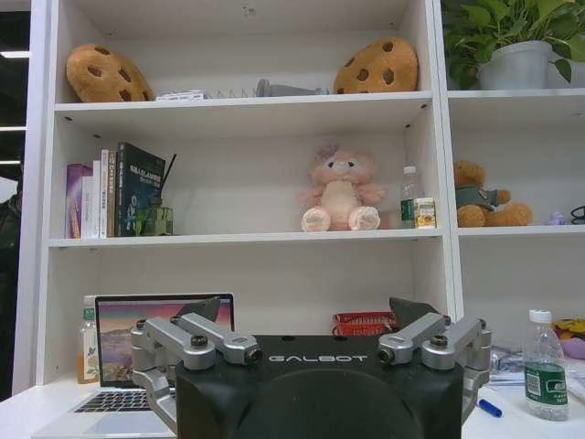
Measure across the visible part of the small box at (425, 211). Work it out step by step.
True size: about 7.6 cm
Opposite edges: (425, 198), (425, 228)
Apparent size = 228 - 198 = 30 px
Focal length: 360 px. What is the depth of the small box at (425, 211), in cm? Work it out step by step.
Depth = focal length * true size / apparent size = 360 * 7.6 / 30 = 91.2 cm
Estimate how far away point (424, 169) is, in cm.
96.3
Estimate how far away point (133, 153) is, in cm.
97.5
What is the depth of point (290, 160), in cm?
112.0
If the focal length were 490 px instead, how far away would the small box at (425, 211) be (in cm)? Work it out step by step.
Depth = focal length * true size / apparent size = 490 * 7.6 / 30 = 124.1 cm
